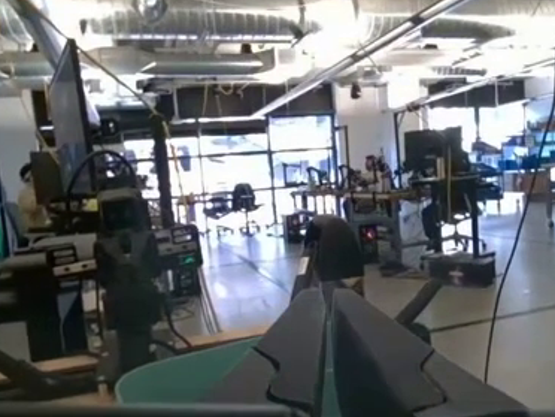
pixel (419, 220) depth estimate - 4.70 m
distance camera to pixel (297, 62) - 5.33 m
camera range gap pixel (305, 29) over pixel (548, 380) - 2.14 m
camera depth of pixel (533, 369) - 2.44 m
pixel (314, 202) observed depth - 5.24 m
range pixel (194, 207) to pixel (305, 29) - 2.09 m
